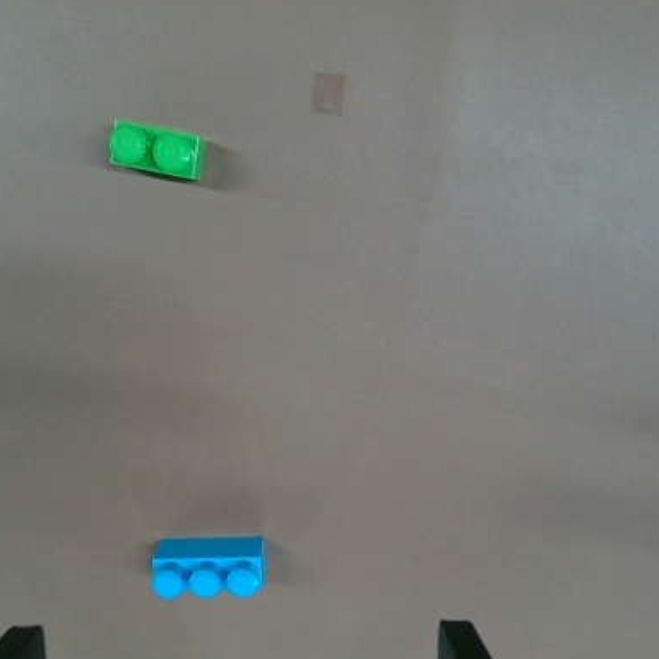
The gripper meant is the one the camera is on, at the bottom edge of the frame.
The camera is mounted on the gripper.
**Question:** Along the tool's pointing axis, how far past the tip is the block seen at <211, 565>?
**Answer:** 0.391 meters.

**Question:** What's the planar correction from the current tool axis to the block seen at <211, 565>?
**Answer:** Left: 0.055 meters, then down: 0.127 meters.

